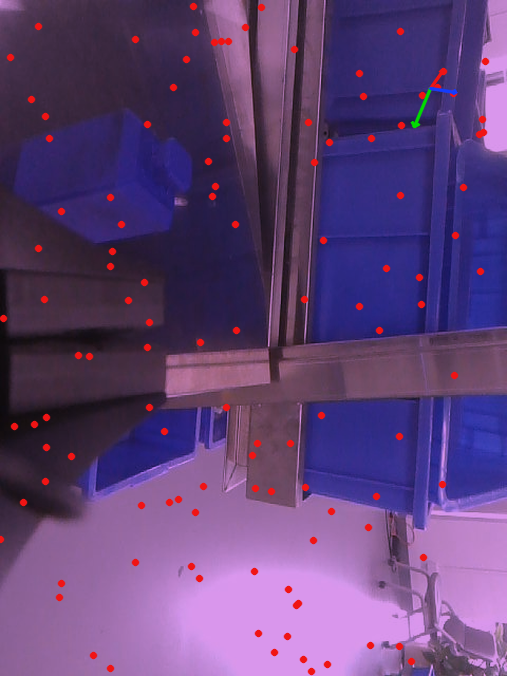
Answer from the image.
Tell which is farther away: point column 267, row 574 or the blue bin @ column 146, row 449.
point column 267, row 574

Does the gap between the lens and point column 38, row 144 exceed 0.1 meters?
yes

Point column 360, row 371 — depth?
0.572 meters

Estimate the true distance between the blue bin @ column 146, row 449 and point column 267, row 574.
1.498 meters

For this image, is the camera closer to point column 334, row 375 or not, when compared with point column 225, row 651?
yes

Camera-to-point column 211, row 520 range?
2.008 meters

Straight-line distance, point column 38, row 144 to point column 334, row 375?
0.389 meters

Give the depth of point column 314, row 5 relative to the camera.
0.618 meters

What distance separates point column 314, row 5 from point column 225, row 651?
2.165 meters

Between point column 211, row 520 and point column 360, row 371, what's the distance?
1.617 meters

